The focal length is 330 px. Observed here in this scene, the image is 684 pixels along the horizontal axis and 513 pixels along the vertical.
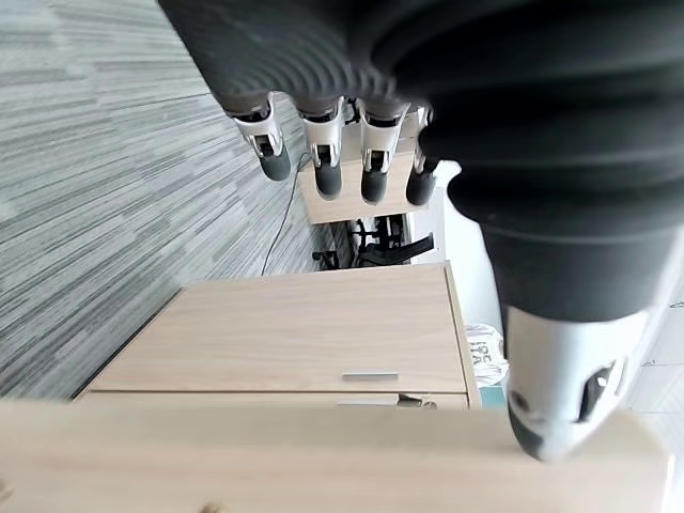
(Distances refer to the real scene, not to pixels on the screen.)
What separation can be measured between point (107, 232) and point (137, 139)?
0.997 ft

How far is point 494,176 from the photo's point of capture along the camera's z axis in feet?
0.189

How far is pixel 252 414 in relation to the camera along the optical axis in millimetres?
123

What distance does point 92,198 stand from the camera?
79.7 centimetres

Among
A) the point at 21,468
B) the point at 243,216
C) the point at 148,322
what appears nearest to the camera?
the point at 21,468

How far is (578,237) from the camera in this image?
5.2cm

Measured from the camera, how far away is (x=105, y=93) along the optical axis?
2.839 feet

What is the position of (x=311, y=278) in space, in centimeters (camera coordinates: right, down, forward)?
(-10.8, 1.0, 92.2)

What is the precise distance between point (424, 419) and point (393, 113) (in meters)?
0.119

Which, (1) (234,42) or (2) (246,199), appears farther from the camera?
(2) (246,199)

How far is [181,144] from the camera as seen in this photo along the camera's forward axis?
1.119 metres

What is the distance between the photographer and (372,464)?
0.102 metres

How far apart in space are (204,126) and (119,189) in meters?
0.512

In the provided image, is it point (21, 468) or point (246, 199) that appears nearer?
point (21, 468)

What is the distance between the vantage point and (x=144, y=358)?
2.442 feet

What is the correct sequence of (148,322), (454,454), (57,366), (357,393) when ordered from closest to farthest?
1. (454,454)
2. (357,393)
3. (57,366)
4. (148,322)

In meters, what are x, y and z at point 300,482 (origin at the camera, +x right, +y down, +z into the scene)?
(-0.016, 0.068, 0.109)

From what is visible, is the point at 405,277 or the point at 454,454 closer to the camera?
the point at 454,454

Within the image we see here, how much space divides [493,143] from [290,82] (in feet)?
0.162

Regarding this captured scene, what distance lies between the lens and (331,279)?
35.46 inches

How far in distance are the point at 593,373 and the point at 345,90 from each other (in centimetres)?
8.0

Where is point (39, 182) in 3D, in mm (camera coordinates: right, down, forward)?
(-646, -191, 690)
